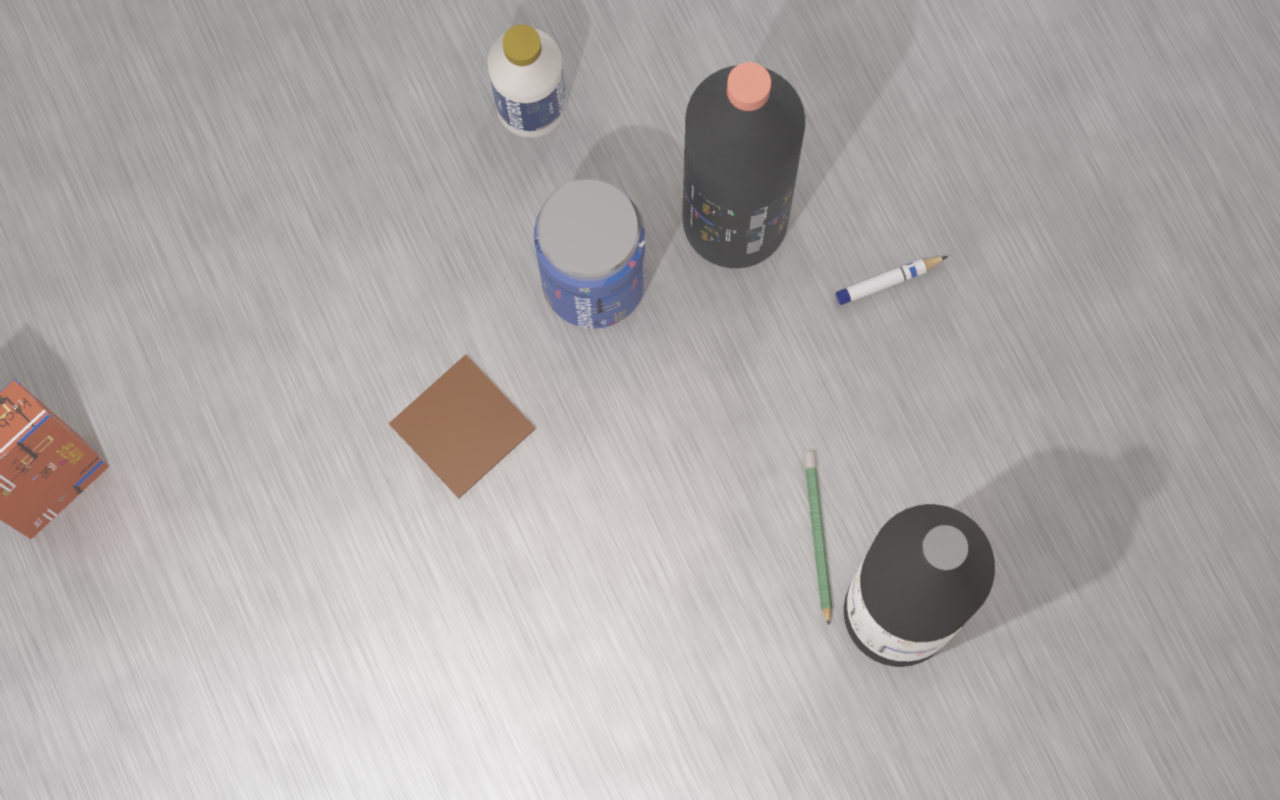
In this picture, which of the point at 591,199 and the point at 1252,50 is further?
the point at 1252,50

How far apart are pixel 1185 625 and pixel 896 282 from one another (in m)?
0.358

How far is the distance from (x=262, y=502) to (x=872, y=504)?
49.1 cm

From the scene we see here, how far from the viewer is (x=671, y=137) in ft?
6.358

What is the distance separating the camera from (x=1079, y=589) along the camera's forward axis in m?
1.849

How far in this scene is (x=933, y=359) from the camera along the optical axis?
6.211ft

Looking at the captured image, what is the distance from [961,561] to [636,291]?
428 mm

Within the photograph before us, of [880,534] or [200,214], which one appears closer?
[880,534]

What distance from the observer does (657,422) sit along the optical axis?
1.883m

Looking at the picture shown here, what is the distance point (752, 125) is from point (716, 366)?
298 millimetres

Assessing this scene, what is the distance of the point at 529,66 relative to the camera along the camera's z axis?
1.825m

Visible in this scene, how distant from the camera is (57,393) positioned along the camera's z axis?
6.210ft

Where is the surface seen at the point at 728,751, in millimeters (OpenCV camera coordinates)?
(69, 276, 1823)

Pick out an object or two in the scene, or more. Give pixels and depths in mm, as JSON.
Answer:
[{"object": "tile", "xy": [462, 426], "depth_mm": 1878}]

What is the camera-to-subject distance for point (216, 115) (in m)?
1.946

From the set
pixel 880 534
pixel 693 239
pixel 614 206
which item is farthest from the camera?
pixel 693 239

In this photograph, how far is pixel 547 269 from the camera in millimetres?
1780

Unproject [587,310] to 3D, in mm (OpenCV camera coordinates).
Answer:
(-42, -71, 1841)
